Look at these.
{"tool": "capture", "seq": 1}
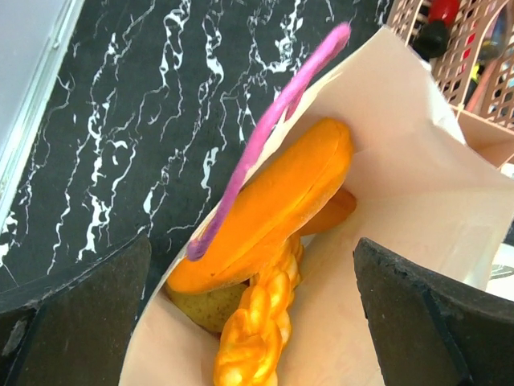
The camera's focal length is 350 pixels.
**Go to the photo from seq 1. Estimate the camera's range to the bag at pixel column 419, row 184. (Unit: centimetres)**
25.0

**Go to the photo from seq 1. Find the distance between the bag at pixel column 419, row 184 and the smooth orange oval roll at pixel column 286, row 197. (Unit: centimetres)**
9.6

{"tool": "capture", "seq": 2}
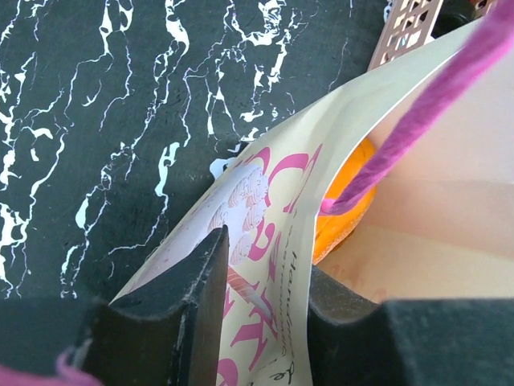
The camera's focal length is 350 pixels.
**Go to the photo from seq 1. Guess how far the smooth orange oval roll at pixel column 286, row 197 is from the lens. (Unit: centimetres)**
26.7

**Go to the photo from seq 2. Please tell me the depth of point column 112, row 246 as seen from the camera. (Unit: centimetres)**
31.0

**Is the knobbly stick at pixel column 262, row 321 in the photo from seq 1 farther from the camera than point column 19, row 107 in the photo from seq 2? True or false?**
False.

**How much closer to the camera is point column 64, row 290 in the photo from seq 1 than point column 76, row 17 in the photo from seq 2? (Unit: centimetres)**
22.1

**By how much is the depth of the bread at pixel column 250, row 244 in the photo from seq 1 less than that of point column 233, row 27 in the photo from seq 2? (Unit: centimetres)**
5.8

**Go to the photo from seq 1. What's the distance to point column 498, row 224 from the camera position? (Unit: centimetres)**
17.6

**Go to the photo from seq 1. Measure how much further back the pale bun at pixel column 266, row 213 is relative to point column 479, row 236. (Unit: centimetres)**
8.7

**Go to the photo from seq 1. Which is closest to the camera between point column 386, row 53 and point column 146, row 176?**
point column 386, row 53

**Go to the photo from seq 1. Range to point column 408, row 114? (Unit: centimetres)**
19.5

